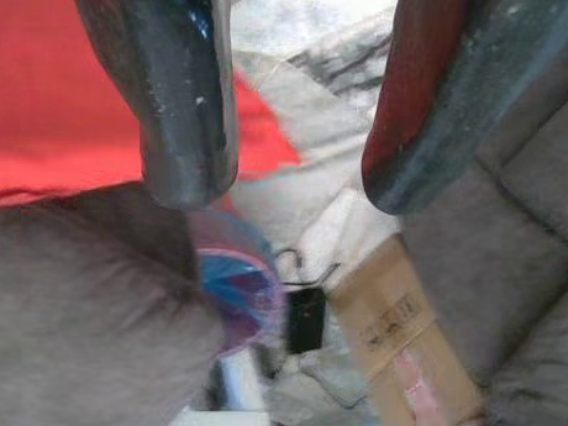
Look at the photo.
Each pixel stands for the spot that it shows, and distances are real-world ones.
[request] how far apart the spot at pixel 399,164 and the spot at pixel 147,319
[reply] 28.1cm
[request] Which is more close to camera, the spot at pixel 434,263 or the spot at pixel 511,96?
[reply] the spot at pixel 511,96
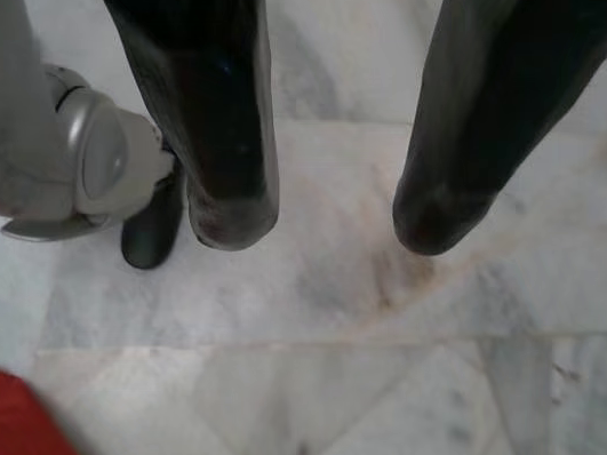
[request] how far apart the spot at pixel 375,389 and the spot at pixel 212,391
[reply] 21.8cm
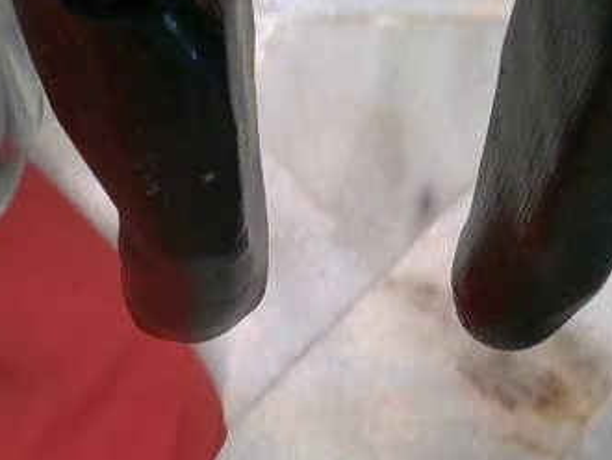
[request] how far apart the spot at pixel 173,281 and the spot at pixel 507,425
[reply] 67.2cm
